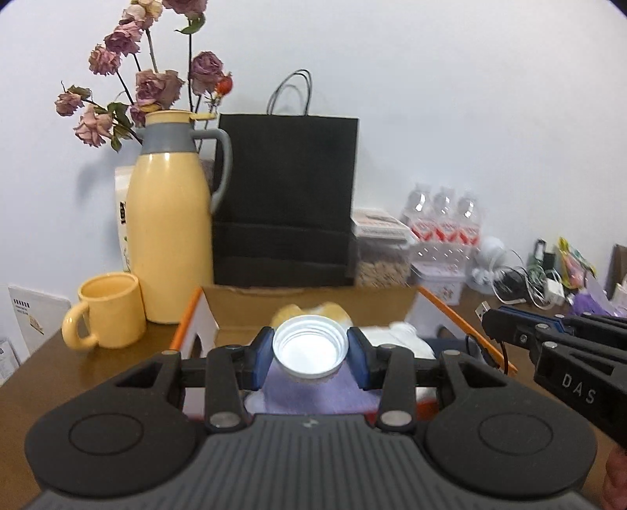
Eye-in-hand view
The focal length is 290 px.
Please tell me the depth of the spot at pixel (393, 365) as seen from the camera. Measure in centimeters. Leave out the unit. 9.0
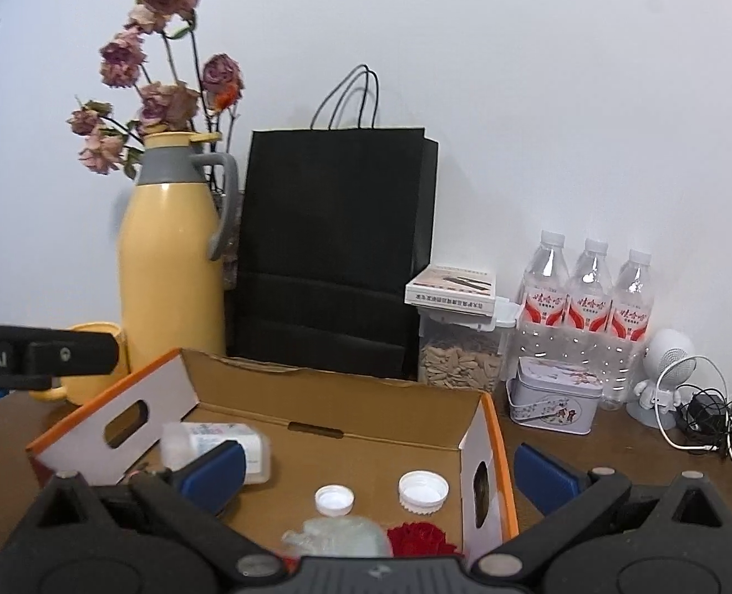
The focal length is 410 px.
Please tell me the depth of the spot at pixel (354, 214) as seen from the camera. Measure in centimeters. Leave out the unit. 49.1
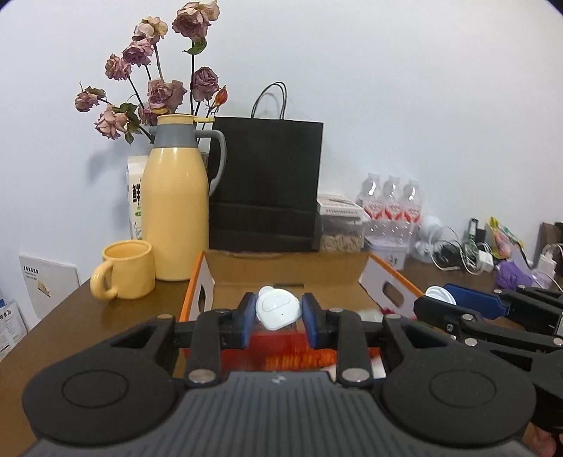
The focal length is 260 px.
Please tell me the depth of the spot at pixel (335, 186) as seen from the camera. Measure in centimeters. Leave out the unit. 68.1
